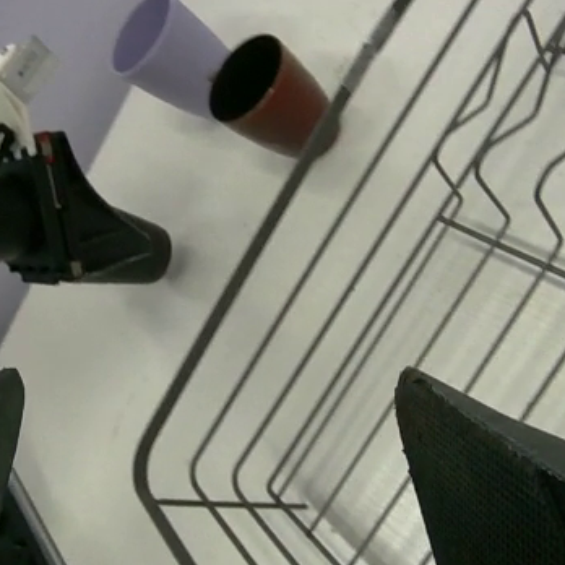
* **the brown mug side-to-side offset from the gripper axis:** 5 cm to the right.
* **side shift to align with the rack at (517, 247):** 17 cm to the right.
